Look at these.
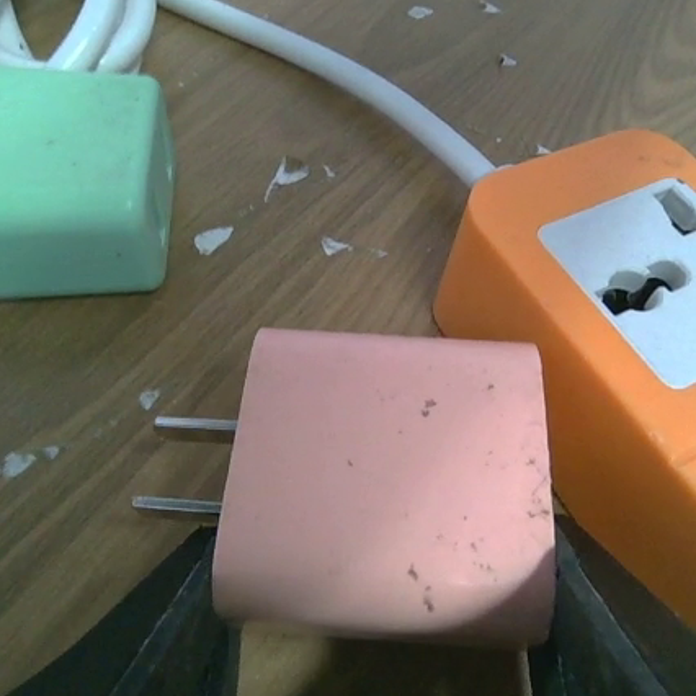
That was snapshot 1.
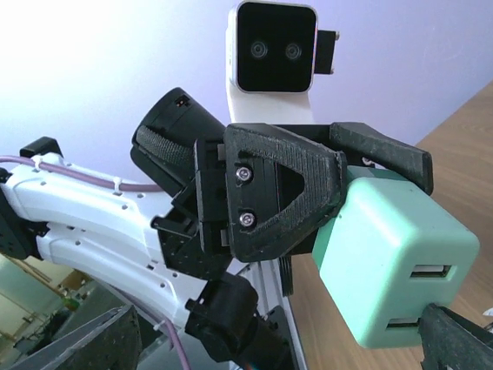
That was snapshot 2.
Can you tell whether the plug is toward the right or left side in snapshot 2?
Right
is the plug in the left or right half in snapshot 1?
Left
